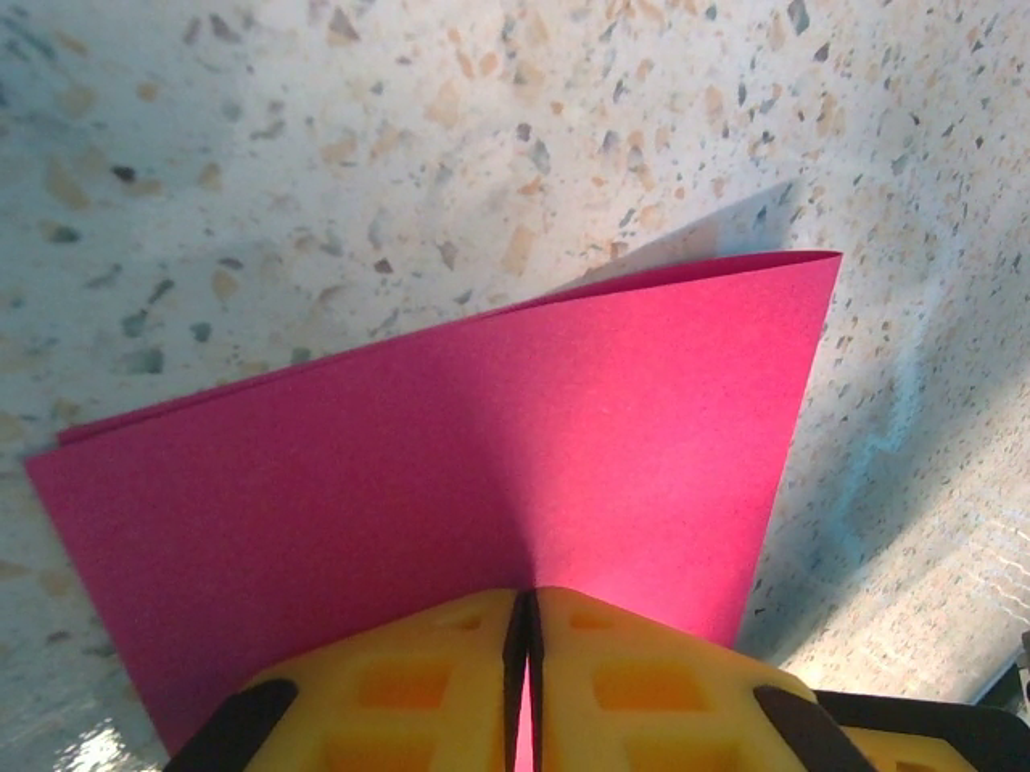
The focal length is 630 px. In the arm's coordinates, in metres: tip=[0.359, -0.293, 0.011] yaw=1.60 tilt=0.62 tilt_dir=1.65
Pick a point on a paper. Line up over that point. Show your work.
Paper: at (588, 441)
Where the gripper would land: (520, 611)
Gap right in the image ≈ 0.011 m
Gap up in the image ≈ 0.027 m
Image right, in the arm's axes = (cos(yaw), sin(yaw)) = (cos(1.60), sin(1.60)) = (-0.029, 1.000)
Image up, in the arm's axes = (-sin(yaw), cos(yaw)) = (-1.000, -0.029)
Move = gap right · image right + gap up · image up = 0.011 · (-0.029, 1.000) + 0.027 · (-1.000, -0.029) = (-0.027, 0.010) m
Goal = tip + move = (0.359, -0.293) + (-0.027, 0.010) = (0.332, -0.283) m
Length of the move = √((-0.027)² + 0.010²) = 0.029 m
Lined up before moving (within 0.02 m)? 0.029 ≥ 0.02, so no
